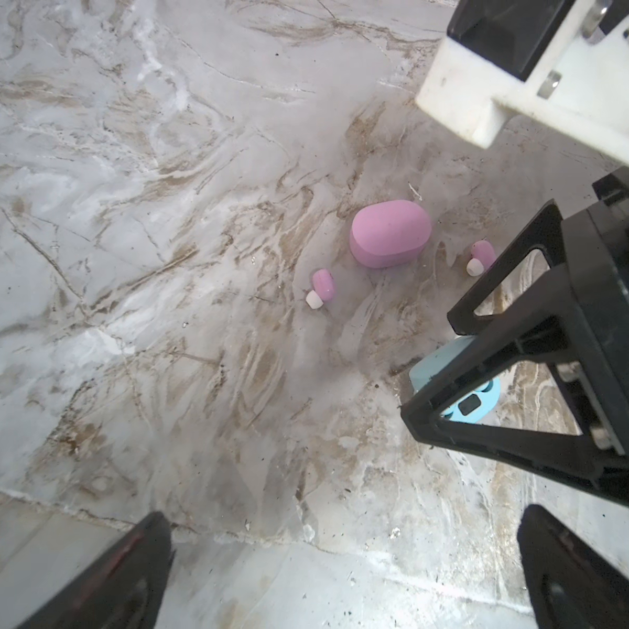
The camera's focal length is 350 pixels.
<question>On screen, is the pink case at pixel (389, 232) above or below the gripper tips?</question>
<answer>above</answer>
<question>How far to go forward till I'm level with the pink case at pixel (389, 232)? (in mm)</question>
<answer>189</answer>
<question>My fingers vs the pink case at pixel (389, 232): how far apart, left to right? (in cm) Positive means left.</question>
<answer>-3.6</answer>
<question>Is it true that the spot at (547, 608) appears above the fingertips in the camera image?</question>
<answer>no</answer>
